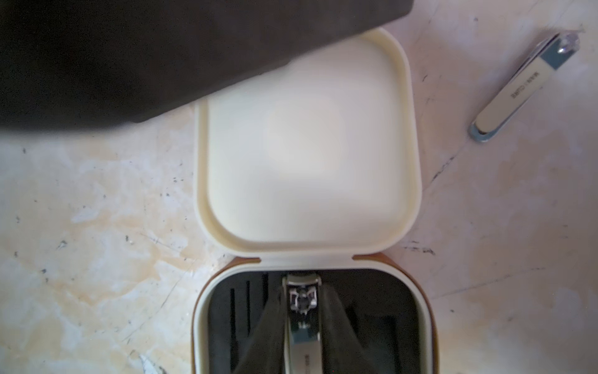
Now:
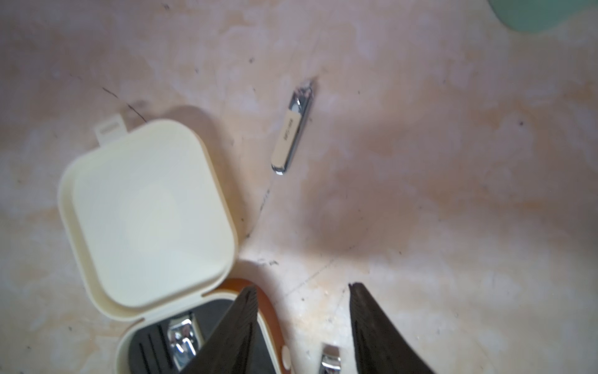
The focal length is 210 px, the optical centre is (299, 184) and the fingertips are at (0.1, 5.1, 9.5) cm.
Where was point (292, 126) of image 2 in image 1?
[534, 82]
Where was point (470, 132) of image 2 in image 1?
out of view
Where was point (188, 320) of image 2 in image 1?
[316, 282]
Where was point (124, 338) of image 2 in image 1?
[221, 276]
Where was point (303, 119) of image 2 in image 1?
[549, 78]
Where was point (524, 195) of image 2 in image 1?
out of view
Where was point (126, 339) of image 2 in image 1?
[223, 278]
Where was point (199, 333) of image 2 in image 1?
[326, 303]
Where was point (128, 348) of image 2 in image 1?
[216, 289]
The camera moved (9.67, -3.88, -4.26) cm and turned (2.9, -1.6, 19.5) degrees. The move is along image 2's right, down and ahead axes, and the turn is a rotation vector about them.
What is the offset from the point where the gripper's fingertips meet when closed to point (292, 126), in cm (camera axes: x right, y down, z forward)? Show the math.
In image 1: (534, 82)
Lens distortion: small
With the camera's turn undone = (534, 82) rotated by (-2.9, 1.6, -19.5) degrees = (493, 19)
Parallax in x = 493 - 292 = 201 px
Pixels from centre = 493 - 299 = 194 px
Depth = (focal length × move right - pixels from centre × move ahead) / parallax = (210 × 9.67 - 194 × (-4.26)) / 201 = (2030.7 - (-826.44)) / 201 = 2857.14 / 201 = 14.2 cm
Right of the camera ≈ -0.4 cm
Down from the camera ≈ -3.6 cm
From the fingertips = (right, down, depth) - fingertips = (-0.4, -3.6, 14.2) - (0.1, 5.1, 9.5) = (-0.5, -8.7, 4.7) cm
Is that point where the fingertips would close? no
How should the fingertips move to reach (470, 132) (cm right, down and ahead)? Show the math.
In image 1: out of view, so can't triangulate
Depth ≈ 14.2 cm
Right of the camera ≈ 11.6 cm
Down from the camera ≈ -3.3 cm
From the fingertips = (right, down, depth) - fingertips = (11.6, -3.3, 14.2) - (0.1, 5.1, 9.5) = (11.5, -8.4, 4.7) cm
Is that point where the fingertips would close? no
